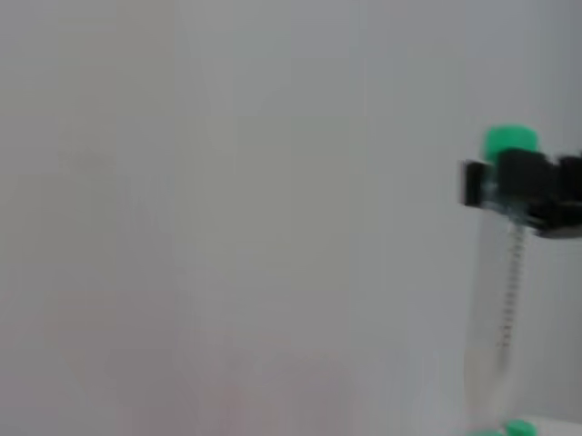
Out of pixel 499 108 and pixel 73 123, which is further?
pixel 499 108

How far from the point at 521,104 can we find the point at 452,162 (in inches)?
4.69

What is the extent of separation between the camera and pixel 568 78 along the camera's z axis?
622 mm

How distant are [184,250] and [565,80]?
1.562 feet

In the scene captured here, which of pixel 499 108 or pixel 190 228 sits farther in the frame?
pixel 499 108

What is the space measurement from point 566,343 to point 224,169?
0.441 metres

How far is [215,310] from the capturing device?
40.4 centimetres

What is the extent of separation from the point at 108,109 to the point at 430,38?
30.6 cm

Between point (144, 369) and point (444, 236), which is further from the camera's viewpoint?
point (444, 236)

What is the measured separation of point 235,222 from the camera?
1.357ft

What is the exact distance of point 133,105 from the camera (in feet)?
1.249

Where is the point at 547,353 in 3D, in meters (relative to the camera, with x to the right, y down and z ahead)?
(0.278, 0.142, 0.592)

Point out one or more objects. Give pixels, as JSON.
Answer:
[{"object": "tube", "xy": [498, 300]}]

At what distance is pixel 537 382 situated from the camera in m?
0.591

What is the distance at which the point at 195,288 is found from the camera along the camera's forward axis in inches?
15.63

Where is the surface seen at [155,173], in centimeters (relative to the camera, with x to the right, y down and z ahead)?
(-9.0, -3.3, 38.6)

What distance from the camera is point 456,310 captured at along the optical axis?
52.8 centimetres

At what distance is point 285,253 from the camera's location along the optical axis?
0.434 metres
